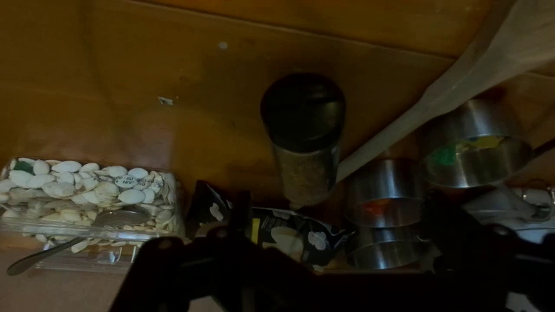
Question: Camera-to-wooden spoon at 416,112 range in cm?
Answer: Approximately 18.6 centimeters.

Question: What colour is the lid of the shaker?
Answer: The shaker's lid is black.

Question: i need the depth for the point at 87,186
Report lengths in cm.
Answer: Approximately 26.0 centimeters.

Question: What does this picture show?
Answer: A dim view of a wooden surface holding a clear container of pale seeds, a shaker, a black packet, metal cups and a wooden utensil.

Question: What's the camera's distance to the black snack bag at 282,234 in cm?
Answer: Approximately 31.0 centimeters.

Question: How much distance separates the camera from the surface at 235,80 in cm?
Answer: Approximately 18.2 centimeters.

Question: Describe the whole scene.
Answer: Several kitchen items sit on a brown wooden surface in dim light. A clear container of pale seeds with a metal spoon is on the left, a shaker and a dark packet are near the middle, and metal cups and a long wooden utensil are on the right. Dark gripper parts reach in from the bottom edge.

